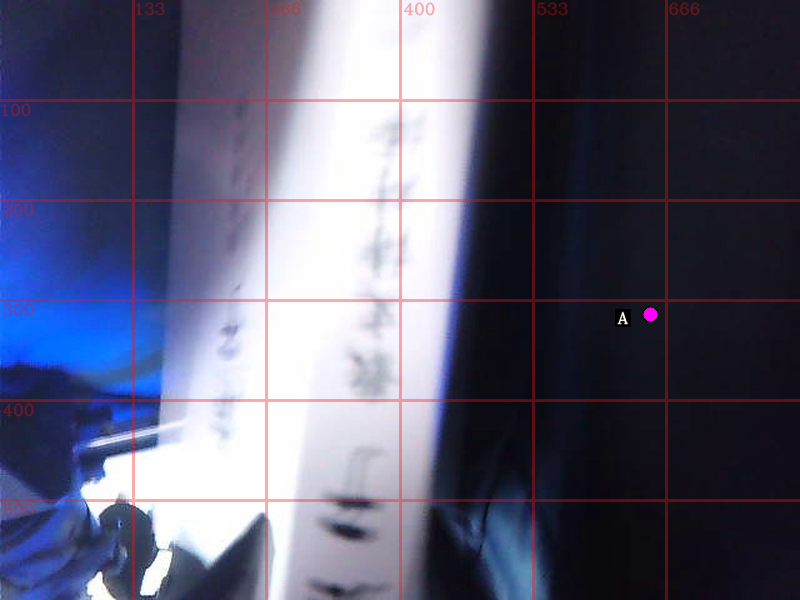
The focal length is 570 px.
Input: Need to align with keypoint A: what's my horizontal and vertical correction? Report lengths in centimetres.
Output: 5.6 centimeters right, then 2.0 centimeters up
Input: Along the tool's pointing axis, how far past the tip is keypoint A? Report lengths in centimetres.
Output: 3.3 centimeters
